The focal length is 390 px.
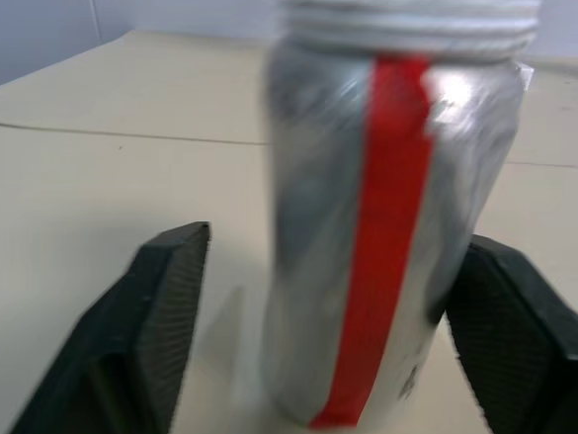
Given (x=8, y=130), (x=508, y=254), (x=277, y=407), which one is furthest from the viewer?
(x=8, y=130)

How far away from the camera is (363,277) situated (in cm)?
6.5

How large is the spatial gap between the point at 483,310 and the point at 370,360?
2.3 cm

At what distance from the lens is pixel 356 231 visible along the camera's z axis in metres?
0.061

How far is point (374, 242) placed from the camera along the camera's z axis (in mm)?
62

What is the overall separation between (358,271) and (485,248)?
0.098 ft

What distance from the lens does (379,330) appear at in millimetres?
71

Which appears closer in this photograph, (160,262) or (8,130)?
(160,262)

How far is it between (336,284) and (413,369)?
0.121 feet

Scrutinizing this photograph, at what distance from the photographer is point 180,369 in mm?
75

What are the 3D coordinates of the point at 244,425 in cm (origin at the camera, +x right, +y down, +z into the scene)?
(-1.1, 5.2, 9.7)

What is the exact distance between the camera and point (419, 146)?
0.187 feet

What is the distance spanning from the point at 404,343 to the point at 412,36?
0.185ft

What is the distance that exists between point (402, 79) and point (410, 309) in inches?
1.61

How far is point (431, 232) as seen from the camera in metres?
0.063

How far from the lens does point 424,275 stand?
0.222 ft

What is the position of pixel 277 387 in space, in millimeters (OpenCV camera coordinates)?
(-3, 46, 104)

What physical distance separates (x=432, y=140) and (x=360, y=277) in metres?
0.024

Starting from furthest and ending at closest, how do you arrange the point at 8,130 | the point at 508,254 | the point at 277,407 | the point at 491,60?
the point at 8,130 > the point at 277,407 > the point at 508,254 > the point at 491,60

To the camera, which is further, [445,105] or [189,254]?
[189,254]

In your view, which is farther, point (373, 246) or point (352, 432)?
point (352, 432)

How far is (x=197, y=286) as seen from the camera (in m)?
0.088

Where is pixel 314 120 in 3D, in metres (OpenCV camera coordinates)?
(0.004, -0.014, 0.057)
